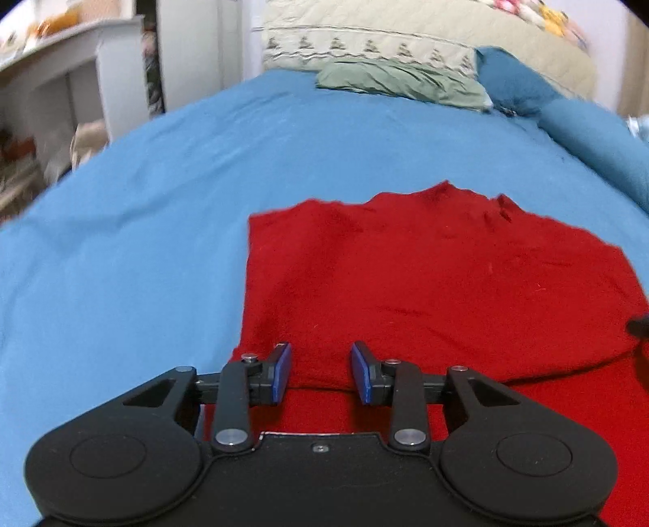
Taking depth into account, what's the distance between the point at 121,102 and the point at 306,72?
Answer: 87.9 centimetres
Checking: how far is the blue bedsheet seen at 142,194 from my camera right now?
Answer: 26.6 centimetres
Depth check: is the pale quilted cover seen at 405,36 in front of the red garment seen at 426,276 from the camera's point of view?
Answer: nope
how far away is the point at 335,375 from the camera in this shot
Answer: 14.2 centimetres
From where this photo was taken, how far away is the point at 388,300?
Answer: 17.9 centimetres
The point at 121,102 is how far from the camera?
Answer: 52.5 centimetres
camera to the point at 316,112 distance pls
Answer: 55.8 centimetres
